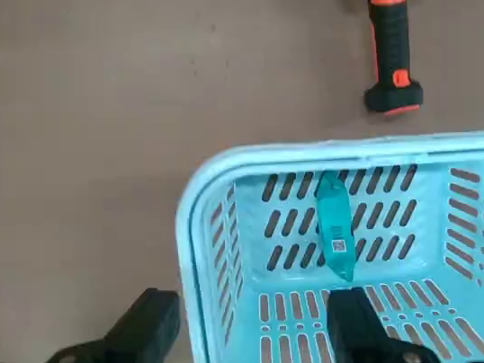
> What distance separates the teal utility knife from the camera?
Roughly 39.4 cm
